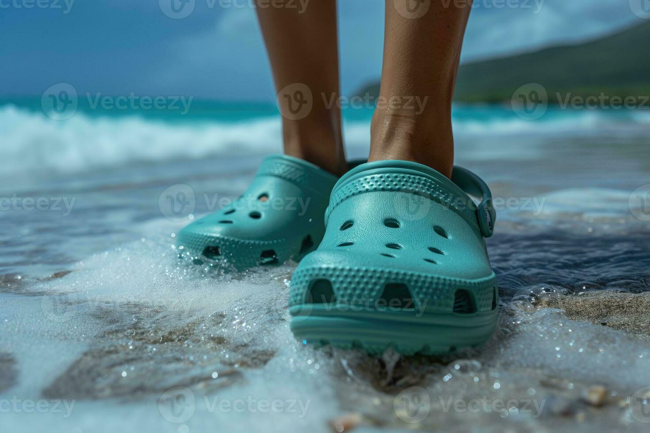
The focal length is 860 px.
**what is distance between the croc rubber sole located at x=392, y=330 and the teal croc clog located at x=400, y=263
1: 0.04 m 2: 0.02 m 3: 0.06 m**
1

**what is distance between the surface at x=314, y=37 and the surface at x=391, y=188
1: 0.14 m 2: 0.20 m**
2

**what is distance between the surface at x=349, y=261 and the surface at x=350, y=326
1: 0.04 m 2: 0.07 m**
1

